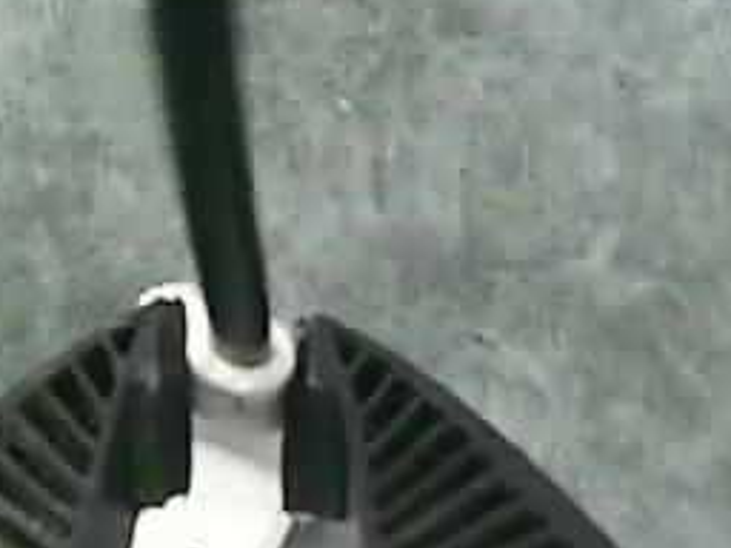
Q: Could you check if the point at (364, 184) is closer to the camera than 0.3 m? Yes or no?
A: Yes.
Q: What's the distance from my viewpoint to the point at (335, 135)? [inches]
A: ~7.1 in.
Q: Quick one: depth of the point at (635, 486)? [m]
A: ~0.176 m.
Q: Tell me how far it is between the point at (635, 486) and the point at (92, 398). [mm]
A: ~89 mm.
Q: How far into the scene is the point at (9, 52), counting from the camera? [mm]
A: ~185 mm.
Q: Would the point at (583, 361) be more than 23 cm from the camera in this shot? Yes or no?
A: No.
